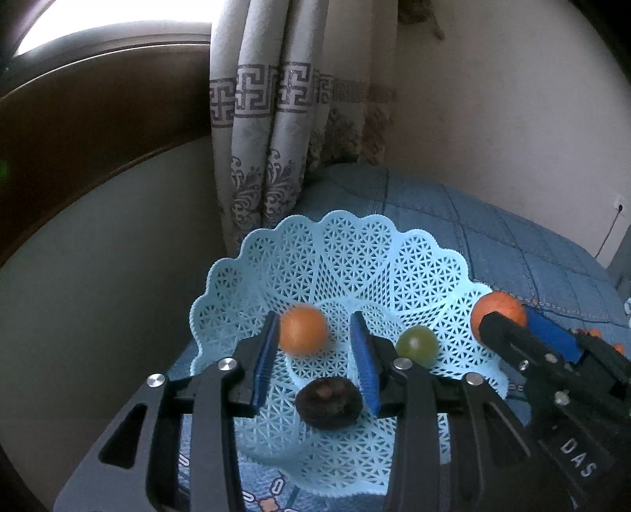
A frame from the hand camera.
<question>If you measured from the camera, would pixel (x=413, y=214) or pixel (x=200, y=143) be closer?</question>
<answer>That's pixel (x=200, y=143).</answer>
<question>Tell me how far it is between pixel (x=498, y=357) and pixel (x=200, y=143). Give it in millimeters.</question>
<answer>Straight line: 342 millimeters.</answer>
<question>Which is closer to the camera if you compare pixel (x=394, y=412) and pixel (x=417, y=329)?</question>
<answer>Pixel (x=394, y=412) sits closer.</answer>
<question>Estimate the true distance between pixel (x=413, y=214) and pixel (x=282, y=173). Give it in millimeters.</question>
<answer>Just about 209 millimeters.</answer>
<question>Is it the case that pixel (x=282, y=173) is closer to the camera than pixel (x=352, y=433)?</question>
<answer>no</answer>
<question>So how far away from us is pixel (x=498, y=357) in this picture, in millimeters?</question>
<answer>120 millimeters, roughly.</answer>
